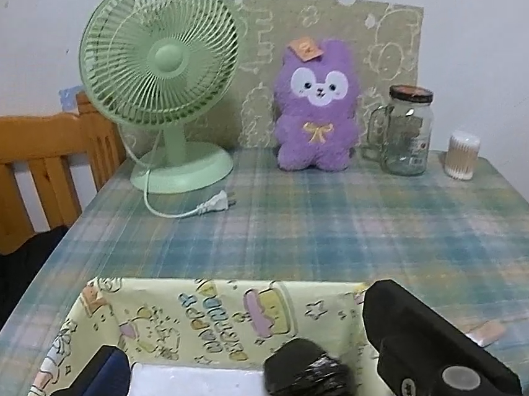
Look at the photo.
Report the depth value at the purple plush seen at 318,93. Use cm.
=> 56 centimeters
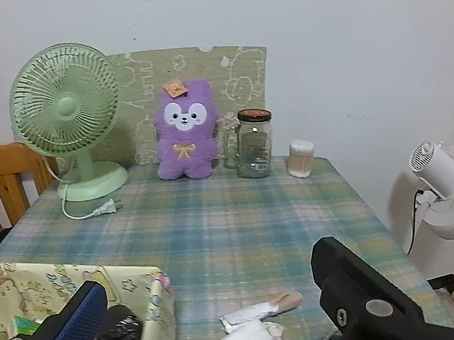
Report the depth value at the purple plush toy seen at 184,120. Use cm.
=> 60 centimeters
